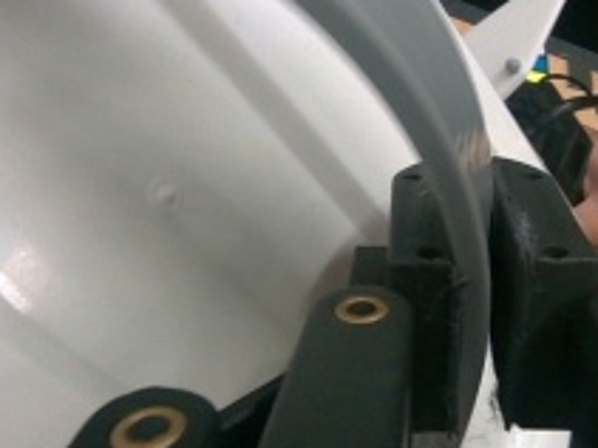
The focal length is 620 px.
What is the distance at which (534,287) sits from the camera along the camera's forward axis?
73mm

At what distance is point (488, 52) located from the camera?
0.290 meters

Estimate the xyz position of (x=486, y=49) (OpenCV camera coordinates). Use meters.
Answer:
(0.093, -0.087, 0.292)

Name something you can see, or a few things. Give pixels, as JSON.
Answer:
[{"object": "grey strip", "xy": [375, 35]}]

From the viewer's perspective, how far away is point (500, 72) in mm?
280

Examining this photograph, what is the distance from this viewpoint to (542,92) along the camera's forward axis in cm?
27.5

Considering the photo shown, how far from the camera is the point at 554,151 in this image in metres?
0.292

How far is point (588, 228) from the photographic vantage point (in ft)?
1.123

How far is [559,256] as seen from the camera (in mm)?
76

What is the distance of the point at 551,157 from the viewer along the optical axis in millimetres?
293
